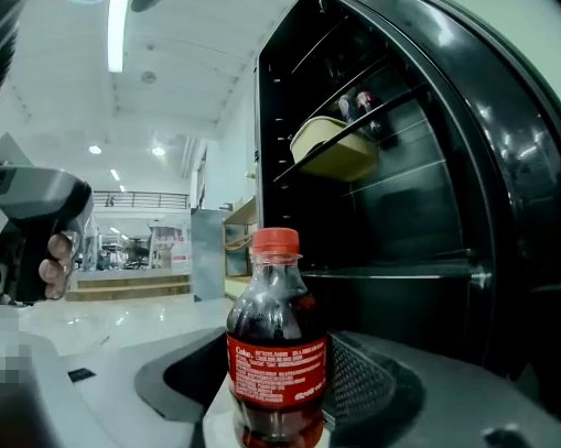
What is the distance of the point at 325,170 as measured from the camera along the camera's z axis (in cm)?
32.4

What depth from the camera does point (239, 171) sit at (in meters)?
1.98

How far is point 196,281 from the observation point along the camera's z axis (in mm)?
1265

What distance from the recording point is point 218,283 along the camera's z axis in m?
1.36

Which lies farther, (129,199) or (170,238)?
(129,199)

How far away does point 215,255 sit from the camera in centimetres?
140.4

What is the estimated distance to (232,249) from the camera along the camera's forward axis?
1227 mm

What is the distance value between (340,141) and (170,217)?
10.083ft

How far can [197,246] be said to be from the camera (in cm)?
134.0

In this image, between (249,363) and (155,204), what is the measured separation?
323.93 inches

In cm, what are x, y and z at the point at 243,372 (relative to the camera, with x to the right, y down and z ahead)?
(-1.9, 7.3, 6.1)

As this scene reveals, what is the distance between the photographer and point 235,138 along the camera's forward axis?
221.7 cm

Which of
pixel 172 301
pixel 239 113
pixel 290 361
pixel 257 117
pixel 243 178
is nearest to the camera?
pixel 290 361

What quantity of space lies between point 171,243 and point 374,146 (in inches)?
114.21

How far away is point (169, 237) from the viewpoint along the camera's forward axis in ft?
7.86

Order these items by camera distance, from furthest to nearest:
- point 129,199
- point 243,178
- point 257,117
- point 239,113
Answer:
1. point 129,199
2. point 239,113
3. point 243,178
4. point 257,117

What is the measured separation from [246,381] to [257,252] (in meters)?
0.07

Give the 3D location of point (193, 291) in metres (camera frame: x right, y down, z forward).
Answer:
(-0.741, 0.557, 1.228)

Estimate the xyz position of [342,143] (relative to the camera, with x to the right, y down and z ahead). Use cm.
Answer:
(9.9, -13.1, 24.9)

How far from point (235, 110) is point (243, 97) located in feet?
0.95

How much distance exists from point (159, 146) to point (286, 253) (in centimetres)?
596.9

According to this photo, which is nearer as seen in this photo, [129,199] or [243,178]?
[243,178]

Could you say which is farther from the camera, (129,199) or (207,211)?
(129,199)
